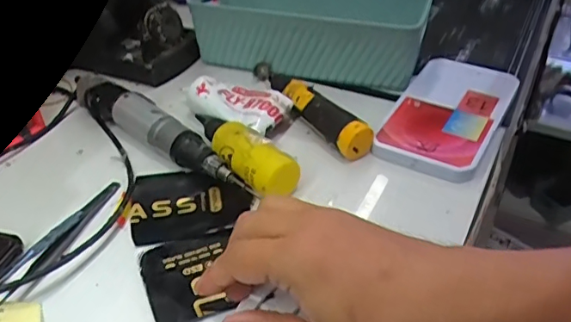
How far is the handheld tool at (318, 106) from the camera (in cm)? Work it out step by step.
Opposite edges: (261, 61), (365, 155)
Physical span across the line of sight ≈ 13.1 cm
Apparent span = √((365 − 261)² + (155 − 61)²) = 140 px
Focal length ≈ 530 px
Distance = focal length × physical span / apparent span = 530 × 13.1 / 140 = 49.6 cm
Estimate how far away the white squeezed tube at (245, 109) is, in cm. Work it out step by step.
Opposite edges: (189, 86), (287, 117)
Physical span across the line of sight ≈ 9.6 cm
Apparent span = √((287 − 189)² + (117 − 86)²) = 103 px
Distance = focal length × physical span / apparent span = 530 × 9.6 / 103 = 49.4 cm
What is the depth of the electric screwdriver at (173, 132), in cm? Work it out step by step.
Opposite edges: (76, 80), (258, 195)
Physical span across the line of sight ≈ 18.9 cm
Apparent span = √((258 − 76)² + (195 − 80)²) = 215 px
Distance = focal length × physical span / apparent span = 530 × 18.9 / 215 = 46.6 cm
